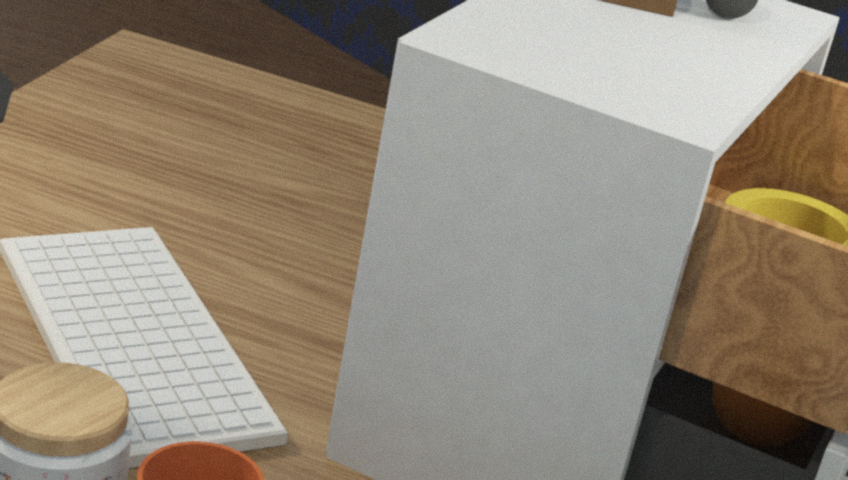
the keyboard at pixel x=142, y=337 depth estimate = 119.4 cm.
sensor-to-point x=217, y=307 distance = 127.8 cm.
range point x=720, y=198 to the keyboard at pixel x=142, y=337 = 45.5 cm.
deeper object, point x=432, y=126 vs point x=2, y=217 = Point x=2, y=217.
farther object (point x=720, y=198 | point x=10, y=445) = Point x=720, y=198.
point x=683, y=348 range from camera = 98.9 cm.
lens-to-point x=503, y=193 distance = 98.4 cm.
